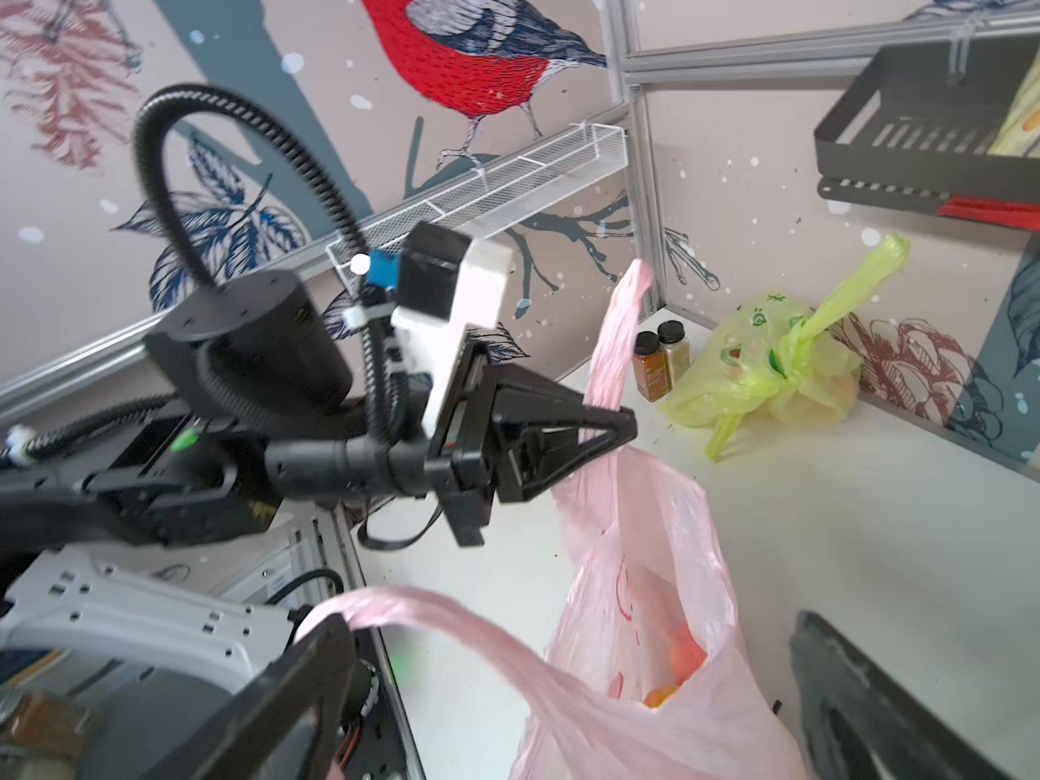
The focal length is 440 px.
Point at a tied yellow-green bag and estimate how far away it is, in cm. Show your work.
Location: (772, 359)
Edges: (769, 293), (828, 419)
Size in pixels = √((828 − 769)² + (419 − 293)²) = 139 px
Physical size ≈ 16.1 cm
Depth = focal length × physical size ÷ size in pixels = 440 × 16.1 ÷ 139 = 51.0 cm
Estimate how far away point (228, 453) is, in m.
0.23
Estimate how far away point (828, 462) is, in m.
0.59
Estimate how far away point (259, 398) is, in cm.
20.7
